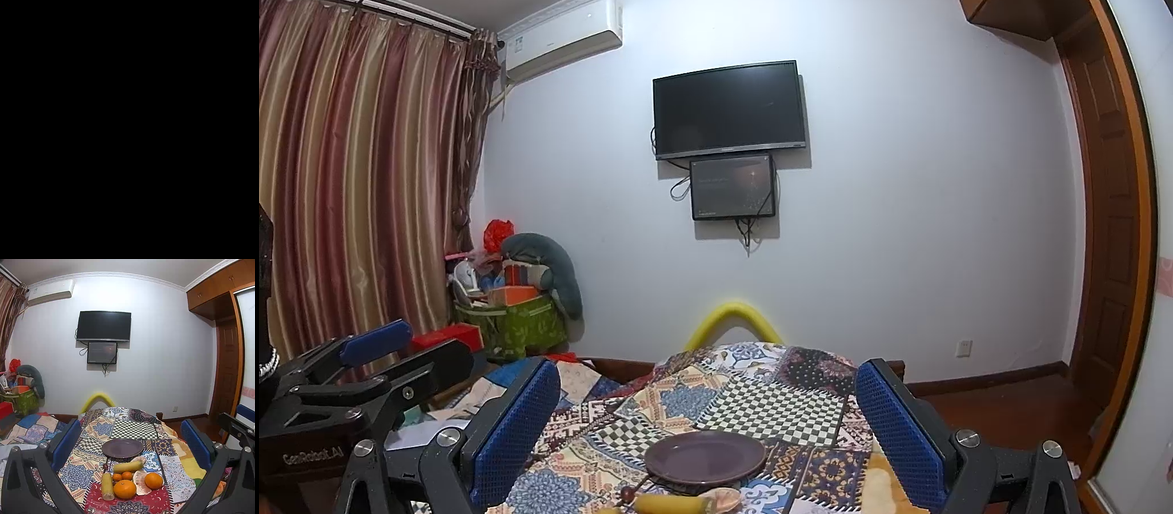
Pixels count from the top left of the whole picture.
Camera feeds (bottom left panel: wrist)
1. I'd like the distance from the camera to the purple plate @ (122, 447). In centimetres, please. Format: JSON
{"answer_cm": 52.7}
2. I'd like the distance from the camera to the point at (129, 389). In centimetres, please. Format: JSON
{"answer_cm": 175.3}
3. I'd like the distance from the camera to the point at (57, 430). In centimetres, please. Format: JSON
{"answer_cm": 89.6}
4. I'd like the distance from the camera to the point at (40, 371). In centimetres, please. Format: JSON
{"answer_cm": 146.4}
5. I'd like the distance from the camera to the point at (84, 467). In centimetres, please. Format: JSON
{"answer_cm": 36.5}
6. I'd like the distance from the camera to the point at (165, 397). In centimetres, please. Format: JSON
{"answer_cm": 188.1}
